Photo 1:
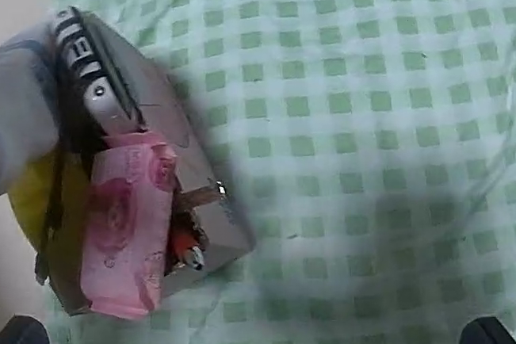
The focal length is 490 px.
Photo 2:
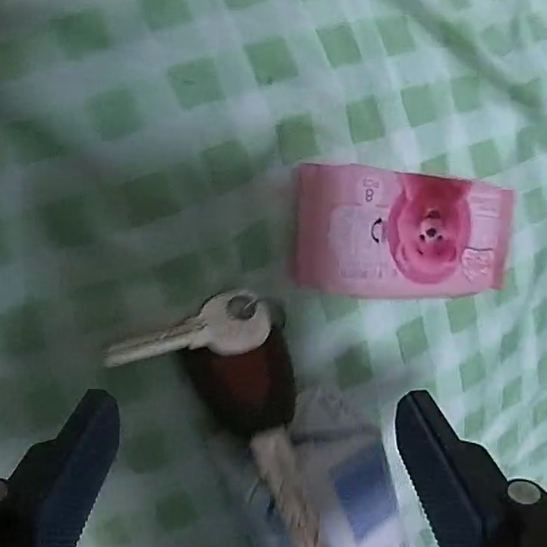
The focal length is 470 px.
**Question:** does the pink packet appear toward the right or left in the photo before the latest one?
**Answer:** Left

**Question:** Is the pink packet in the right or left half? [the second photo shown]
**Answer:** Right

